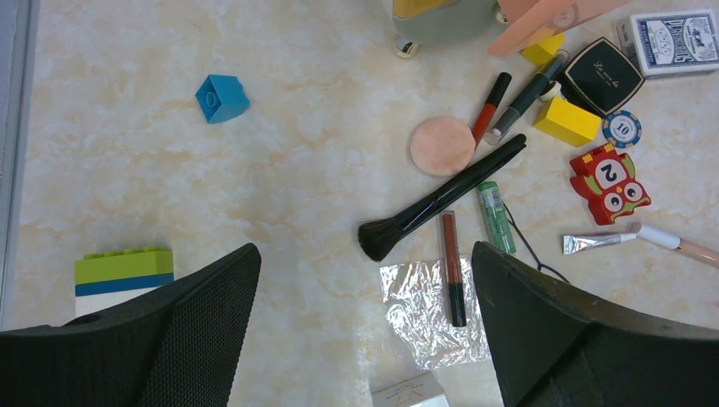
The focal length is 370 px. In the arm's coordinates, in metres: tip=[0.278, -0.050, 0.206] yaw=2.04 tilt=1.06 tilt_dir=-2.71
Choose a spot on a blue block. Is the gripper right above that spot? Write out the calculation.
Blue block: pixel (223, 101)
Where the gripper would land: (353, 264)
Error right in the image ≈ -0.115 m
Error up in the image ≈ 0.138 m
Image right, in the arm's axes = (cos(yaw), sin(yaw)) = (cos(2.04), sin(2.04)) = (-0.452, 0.892)
Image up, in the arm's axes = (-sin(yaw), cos(yaw)) = (-0.892, -0.452)
Move = error right × image right + error up × image up = -0.115 × (-0.452, 0.892) + 0.138 × (-0.892, -0.452) = (-0.071, -0.165) m
New position = tip + move = (0.278, -0.050) + (-0.071, -0.165) = (0.207, -0.215) m
Distance to move = √((-0.071)² + (-0.165)²) = 0.180 m
Lined up (within 0.02 m)? 0.180 ≥ 0.02, so no
